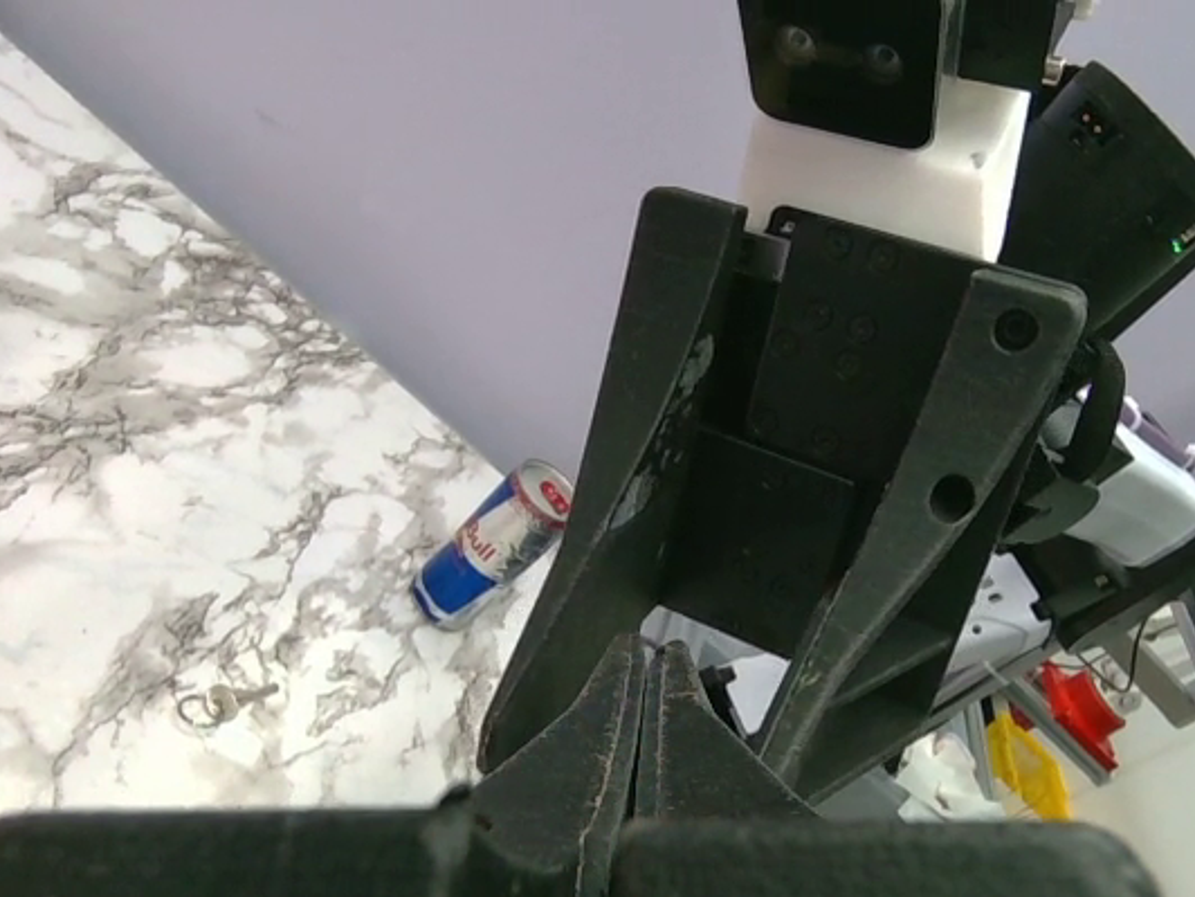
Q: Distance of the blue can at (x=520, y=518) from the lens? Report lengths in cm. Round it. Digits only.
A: 56
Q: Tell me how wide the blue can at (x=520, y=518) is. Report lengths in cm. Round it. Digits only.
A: 5
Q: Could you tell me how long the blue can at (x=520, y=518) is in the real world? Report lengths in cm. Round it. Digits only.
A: 14
